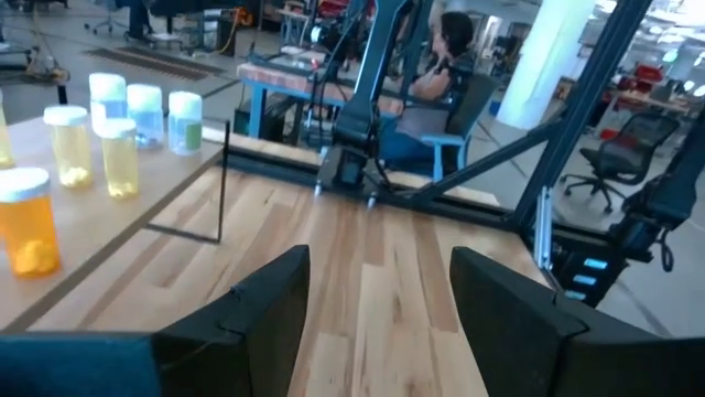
Nearer to the end effector: the white cap at (23, 181) or the yellow medicine bottle at (64, 117)?
Answer: The white cap is nearest.
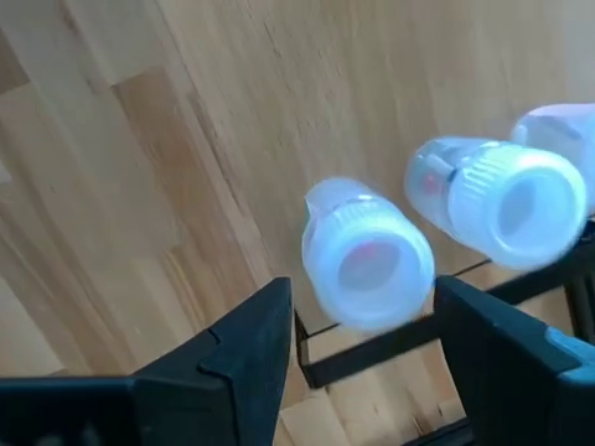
Nearer to the end effector: the bottle at (498, 192) or the white cap at (366, 249)?
Answer: The white cap is nearest.
